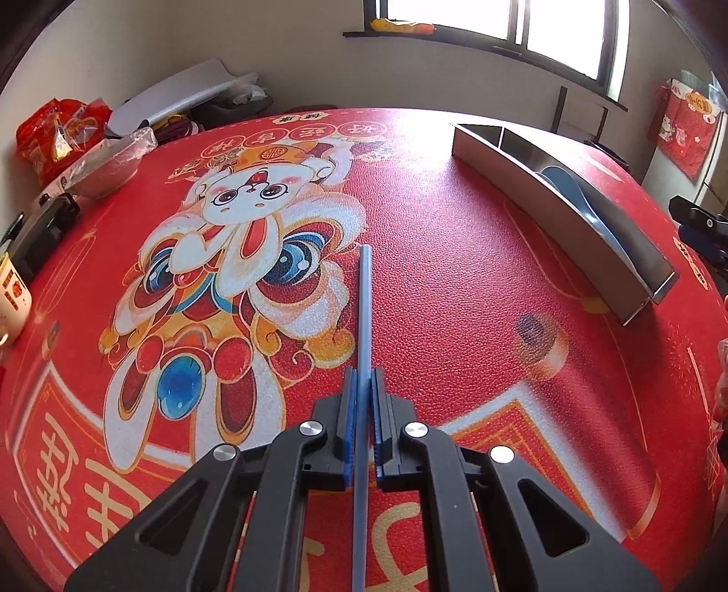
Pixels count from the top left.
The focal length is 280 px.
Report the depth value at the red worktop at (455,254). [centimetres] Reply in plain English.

The camera is separated from the red worktop at (455,254) by 18.5 centimeters.

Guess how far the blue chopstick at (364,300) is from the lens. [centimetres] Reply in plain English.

The range from the camera to the blue chopstick at (364,300) is 15.7 centimeters.

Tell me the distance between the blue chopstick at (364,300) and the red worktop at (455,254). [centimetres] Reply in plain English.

The segment joining the blue chopstick at (364,300) and the red worktop at (455,254) has a length of 7.6 centimeters.

